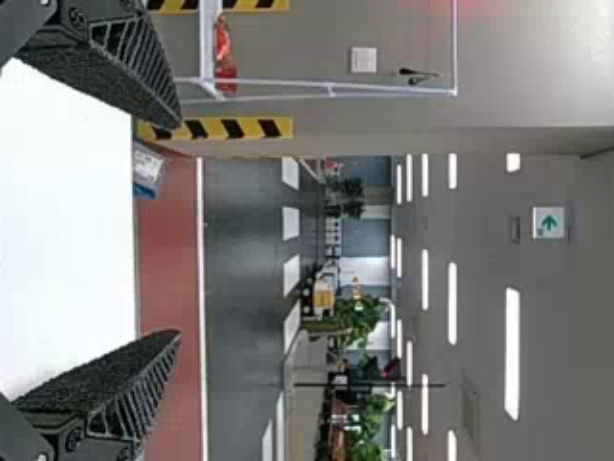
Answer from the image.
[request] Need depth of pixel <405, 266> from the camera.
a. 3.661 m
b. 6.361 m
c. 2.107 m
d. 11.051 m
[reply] d
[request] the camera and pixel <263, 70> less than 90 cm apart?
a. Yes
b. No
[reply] b
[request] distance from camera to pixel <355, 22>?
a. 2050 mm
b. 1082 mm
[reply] a
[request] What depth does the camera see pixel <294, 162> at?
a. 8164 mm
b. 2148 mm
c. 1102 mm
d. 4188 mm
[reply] a
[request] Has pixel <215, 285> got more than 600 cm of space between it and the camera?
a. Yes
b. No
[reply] b
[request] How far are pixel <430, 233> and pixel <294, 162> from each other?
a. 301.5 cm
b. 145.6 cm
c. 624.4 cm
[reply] a
